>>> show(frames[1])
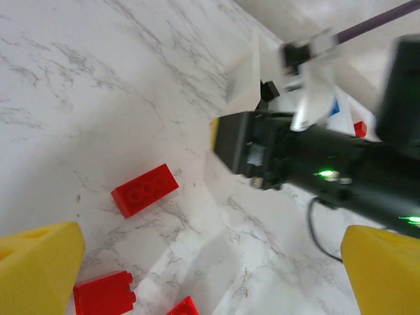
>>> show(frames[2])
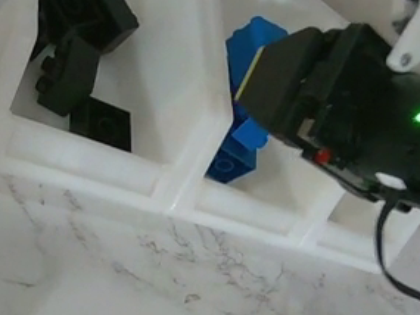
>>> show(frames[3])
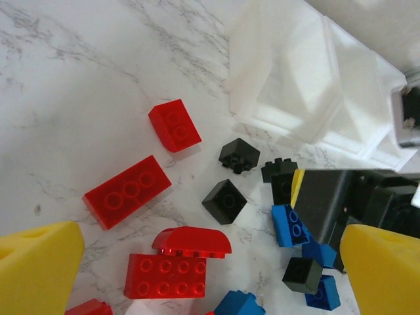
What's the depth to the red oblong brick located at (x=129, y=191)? about 208 mm
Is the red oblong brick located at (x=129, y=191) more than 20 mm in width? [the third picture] yep
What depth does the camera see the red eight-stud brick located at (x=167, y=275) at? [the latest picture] about 202 mm
